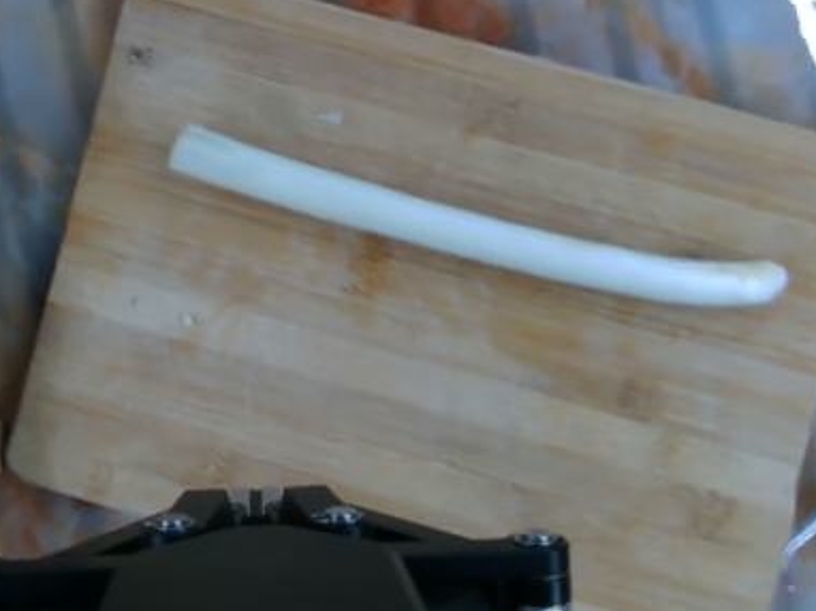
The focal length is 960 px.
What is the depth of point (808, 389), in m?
0.414
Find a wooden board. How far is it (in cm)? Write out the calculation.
Pixel: (274, 351)
Edges: (71, 217), (812, 409)
Span in the image = √((812 - 71)² + (409 - 217)²) = 765 px
Actual span ≈ 33.1 cm
Depth = focal length × actual span / span in the image = 960 × 33.1 / 765 = 41.5 cm
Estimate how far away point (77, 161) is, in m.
0.443
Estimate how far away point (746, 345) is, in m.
0.415
